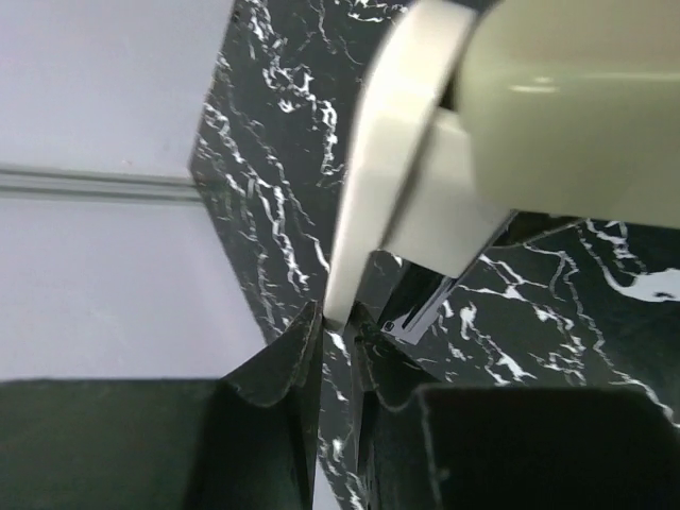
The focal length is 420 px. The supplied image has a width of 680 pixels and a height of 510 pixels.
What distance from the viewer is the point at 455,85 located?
0.062 metres

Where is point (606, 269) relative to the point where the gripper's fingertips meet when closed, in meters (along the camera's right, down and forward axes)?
(0.131, -0.014, 0.051)

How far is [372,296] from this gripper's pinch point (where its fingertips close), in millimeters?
182

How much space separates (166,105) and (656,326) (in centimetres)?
58.5

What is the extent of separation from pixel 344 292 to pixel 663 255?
0.159 m

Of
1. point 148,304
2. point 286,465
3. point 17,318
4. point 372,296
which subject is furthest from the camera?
point 148,304

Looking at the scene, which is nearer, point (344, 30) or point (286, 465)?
point (286, 465)

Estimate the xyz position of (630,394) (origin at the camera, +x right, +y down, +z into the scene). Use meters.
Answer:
(0.024, 0.011, 0.034)

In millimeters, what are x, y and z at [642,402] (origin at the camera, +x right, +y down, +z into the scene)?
(24, 12, 33)

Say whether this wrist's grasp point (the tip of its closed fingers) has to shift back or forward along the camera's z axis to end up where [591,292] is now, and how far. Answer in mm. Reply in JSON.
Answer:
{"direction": "forward", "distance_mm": 56}

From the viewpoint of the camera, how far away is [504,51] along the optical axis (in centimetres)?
5.6

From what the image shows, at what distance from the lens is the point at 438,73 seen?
0.061m

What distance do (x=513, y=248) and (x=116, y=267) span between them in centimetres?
45.6

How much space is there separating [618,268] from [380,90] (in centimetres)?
18.6

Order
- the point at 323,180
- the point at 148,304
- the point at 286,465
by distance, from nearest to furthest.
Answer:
the point at 286,465 < the point at 323,180 < the point at 148,304

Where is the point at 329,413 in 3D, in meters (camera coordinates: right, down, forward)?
(-0.011, 0.142, 0.378)

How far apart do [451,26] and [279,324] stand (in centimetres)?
40.2

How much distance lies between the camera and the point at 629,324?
0.193 m

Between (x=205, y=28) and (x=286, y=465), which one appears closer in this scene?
(x=286, y=465)

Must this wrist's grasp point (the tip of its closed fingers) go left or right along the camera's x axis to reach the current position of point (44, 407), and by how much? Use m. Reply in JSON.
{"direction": "left", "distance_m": 0.022}

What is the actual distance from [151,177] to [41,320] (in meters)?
0.272

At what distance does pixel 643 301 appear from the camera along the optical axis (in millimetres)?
188

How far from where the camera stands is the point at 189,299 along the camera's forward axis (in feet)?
1.683

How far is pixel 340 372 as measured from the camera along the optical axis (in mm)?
364

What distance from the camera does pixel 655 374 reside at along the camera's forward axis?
186 millimetres

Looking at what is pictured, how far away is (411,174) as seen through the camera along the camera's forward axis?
7.1 cm

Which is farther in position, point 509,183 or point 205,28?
point 205,28
